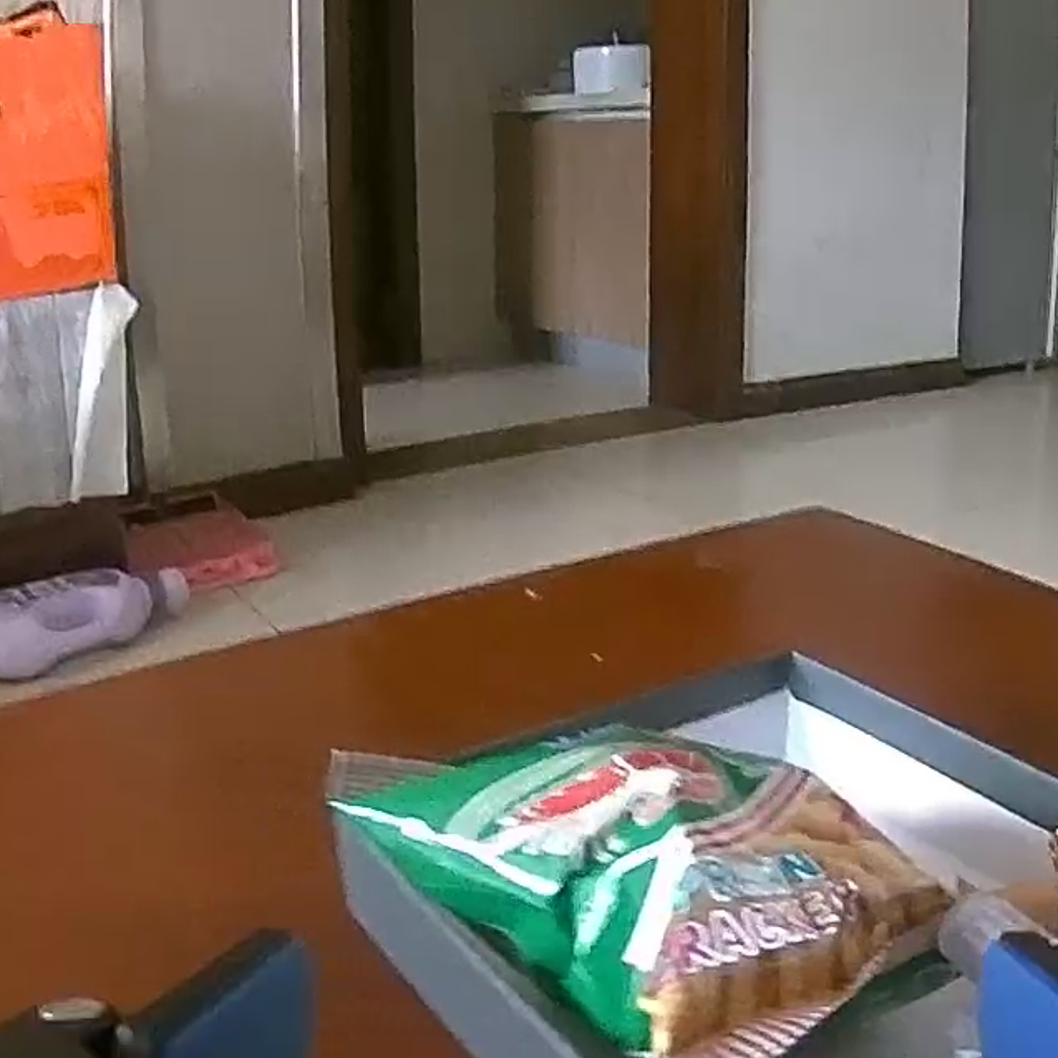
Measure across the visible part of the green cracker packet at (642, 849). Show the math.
Real span ≈ 6.6 cm
Edges: (541, 978), (722, 749)
Span in the image = √((722 - 541)² + (978 - 749)²) = 292 px
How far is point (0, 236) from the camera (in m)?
1.504
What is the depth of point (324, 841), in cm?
40.0
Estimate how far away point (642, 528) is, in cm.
219.0
